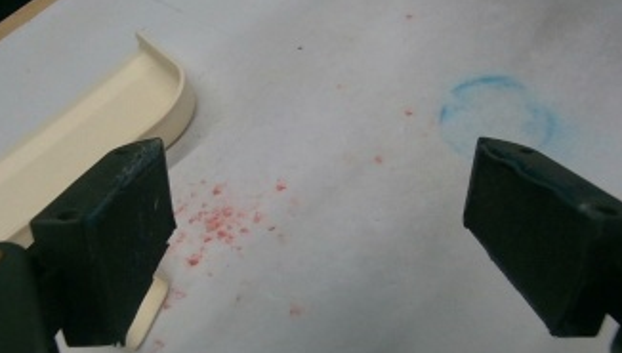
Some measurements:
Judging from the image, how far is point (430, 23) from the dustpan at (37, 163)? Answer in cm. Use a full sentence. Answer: A string stretched from point (430, 23) to the dustpan at (37, 163) would measure 24.2 centimeters.
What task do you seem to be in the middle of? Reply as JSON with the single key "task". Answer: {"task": "cleaning up scattered red crumbs from the surface"}
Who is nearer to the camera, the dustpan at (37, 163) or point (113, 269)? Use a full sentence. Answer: Of the dustpan at (37, 163) and point (113, 269), the lower depth value goes to point (113, 269).
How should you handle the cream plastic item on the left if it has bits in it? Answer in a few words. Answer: keep it level, move slowly
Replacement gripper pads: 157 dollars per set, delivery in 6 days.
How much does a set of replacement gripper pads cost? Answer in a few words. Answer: 157 dollars
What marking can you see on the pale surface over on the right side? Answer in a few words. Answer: a faint blue ring
